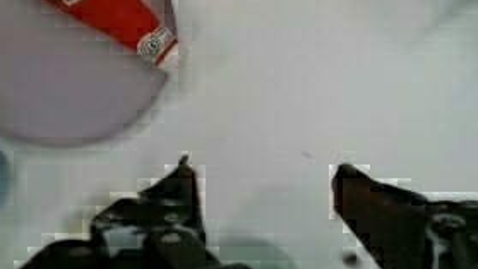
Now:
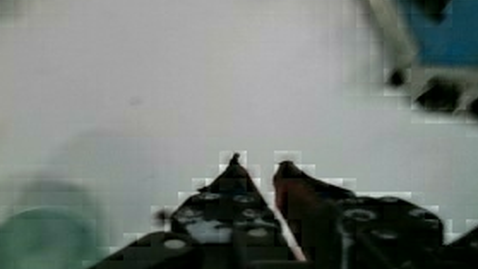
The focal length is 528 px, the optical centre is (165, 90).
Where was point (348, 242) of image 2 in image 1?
on the gripper
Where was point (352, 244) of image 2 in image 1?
on the gripper
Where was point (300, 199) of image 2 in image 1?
on the gripper
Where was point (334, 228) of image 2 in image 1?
on the gripper
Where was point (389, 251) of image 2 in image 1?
on the gripper
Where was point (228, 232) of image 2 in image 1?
on the gripper
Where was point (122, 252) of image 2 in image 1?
on the gripper
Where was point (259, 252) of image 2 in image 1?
on the gripper
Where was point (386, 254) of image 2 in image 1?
on the gripper
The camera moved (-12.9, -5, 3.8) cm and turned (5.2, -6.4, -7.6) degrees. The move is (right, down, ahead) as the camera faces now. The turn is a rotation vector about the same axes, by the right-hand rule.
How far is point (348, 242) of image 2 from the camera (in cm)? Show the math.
In image 1: it moves with the camera, so can't triangulate
Depth ≈ 12.6 cm
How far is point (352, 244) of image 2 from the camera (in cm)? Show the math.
In image 1: it moves with the camera, so can't triangulate
Depth ≈ 12.4 cm
